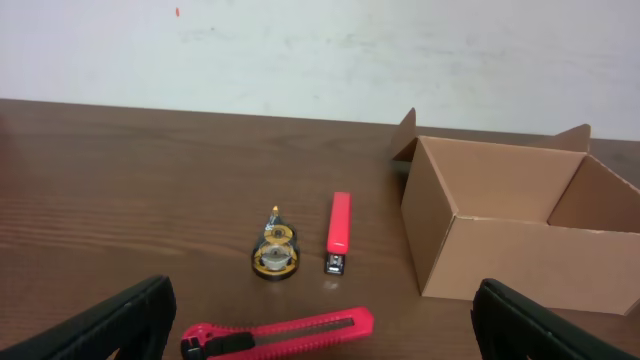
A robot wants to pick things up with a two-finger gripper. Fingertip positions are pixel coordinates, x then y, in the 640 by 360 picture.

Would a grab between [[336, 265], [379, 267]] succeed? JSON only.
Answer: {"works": false, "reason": "finger_hits_object"}

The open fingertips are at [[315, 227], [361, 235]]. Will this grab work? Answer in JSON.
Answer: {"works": true}

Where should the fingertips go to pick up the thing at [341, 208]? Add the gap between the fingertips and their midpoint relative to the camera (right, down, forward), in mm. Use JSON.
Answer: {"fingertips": [[318, 231], [357, 237]], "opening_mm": 41, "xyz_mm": [15, 56, 341]}

